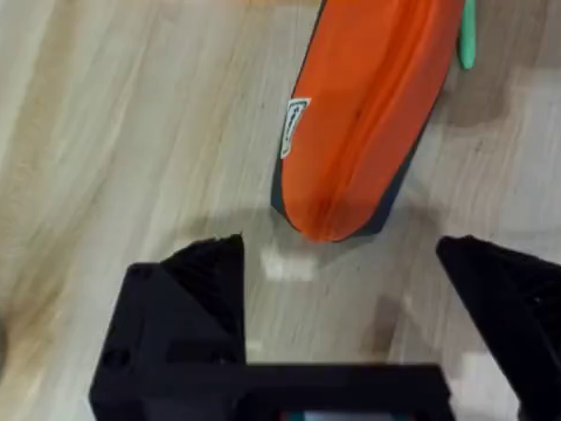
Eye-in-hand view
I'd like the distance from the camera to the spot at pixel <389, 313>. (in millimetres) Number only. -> 283
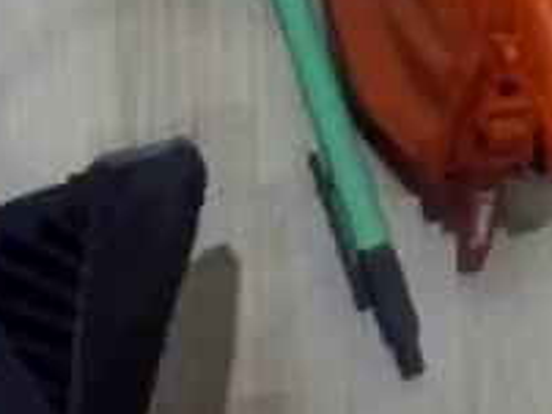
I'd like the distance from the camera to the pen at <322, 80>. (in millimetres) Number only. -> 278
